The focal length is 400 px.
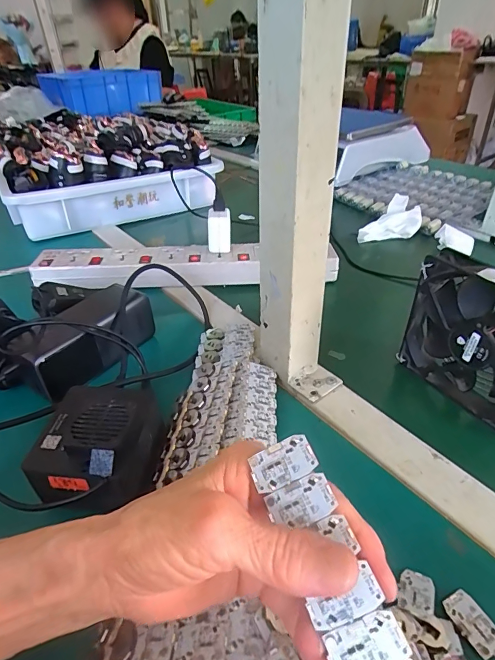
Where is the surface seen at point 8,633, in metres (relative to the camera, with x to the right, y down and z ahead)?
(-0.108, 0.137, 0.182)

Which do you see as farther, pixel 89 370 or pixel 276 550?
pixel 89 370

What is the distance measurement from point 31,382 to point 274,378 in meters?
0.220

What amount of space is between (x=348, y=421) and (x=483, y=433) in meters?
0.146

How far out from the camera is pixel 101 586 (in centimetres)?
16.9

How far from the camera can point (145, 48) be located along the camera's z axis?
2306 millimetres

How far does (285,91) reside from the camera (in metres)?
0.240

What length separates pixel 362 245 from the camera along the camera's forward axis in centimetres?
63.0

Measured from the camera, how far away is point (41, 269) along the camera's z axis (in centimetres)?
50.5

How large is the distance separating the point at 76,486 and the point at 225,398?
0.405 feet

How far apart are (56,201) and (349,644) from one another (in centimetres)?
66.5

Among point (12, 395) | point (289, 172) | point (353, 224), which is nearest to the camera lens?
point (289, 172)

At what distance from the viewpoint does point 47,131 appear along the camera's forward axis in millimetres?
940

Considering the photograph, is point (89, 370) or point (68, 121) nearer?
point (89, 370)

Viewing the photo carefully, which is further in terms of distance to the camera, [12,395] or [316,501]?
[12,395]

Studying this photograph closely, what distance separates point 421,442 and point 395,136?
733 millimetres

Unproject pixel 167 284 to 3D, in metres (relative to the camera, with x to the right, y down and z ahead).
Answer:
(-0.104, -0.059, 0.524)

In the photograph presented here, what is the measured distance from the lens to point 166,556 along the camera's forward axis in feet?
0.509

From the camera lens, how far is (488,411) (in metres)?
0.341

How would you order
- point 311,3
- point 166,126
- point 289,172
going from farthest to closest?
point 166,126
point 289,172
point 311,3

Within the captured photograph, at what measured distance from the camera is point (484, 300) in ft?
1.053

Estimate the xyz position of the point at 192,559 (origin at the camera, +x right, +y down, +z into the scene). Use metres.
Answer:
(-0.021, 0.087, 0.153)

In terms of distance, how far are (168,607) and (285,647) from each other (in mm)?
67
